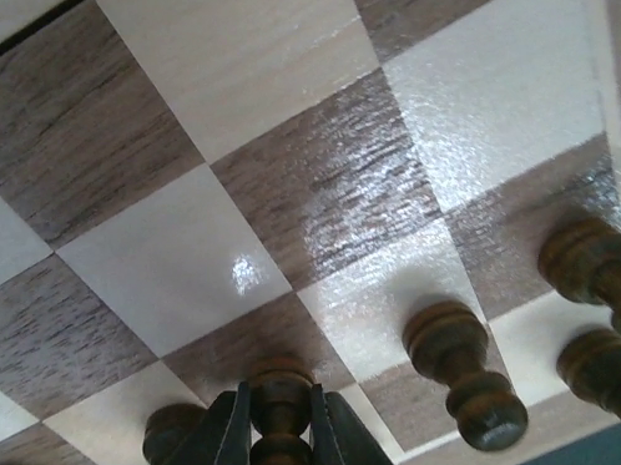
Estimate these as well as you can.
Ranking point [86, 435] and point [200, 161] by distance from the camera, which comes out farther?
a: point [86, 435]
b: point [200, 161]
a
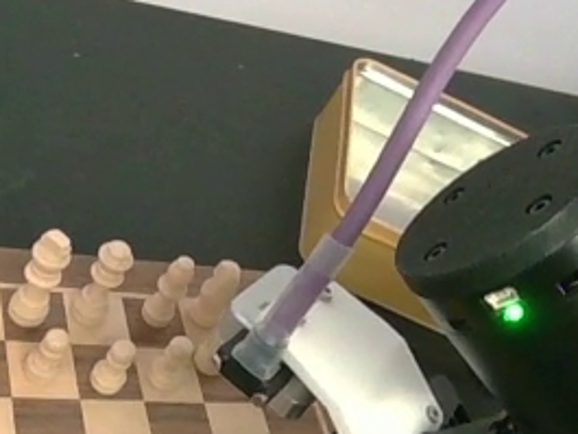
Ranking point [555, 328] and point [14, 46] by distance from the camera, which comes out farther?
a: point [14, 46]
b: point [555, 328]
a
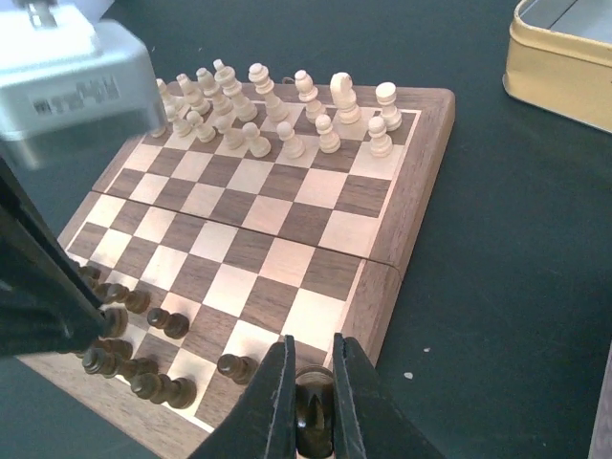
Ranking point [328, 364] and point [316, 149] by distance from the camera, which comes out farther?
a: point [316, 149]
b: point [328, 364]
a
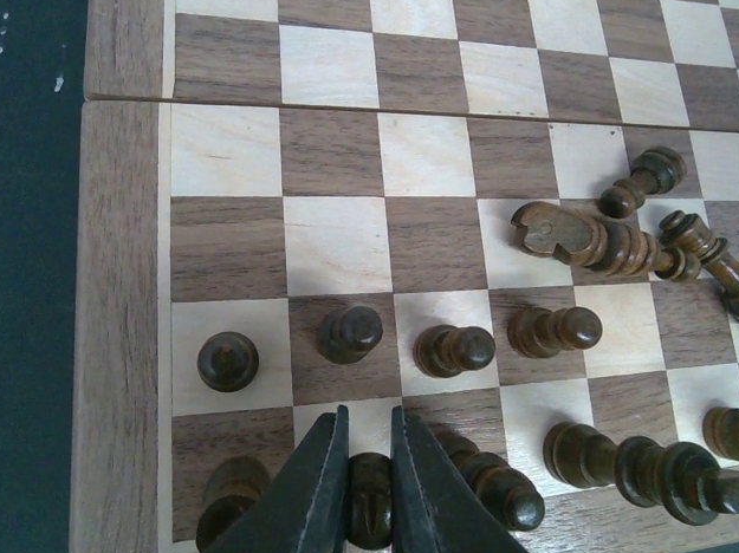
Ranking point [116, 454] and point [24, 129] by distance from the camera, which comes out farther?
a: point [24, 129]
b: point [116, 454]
a
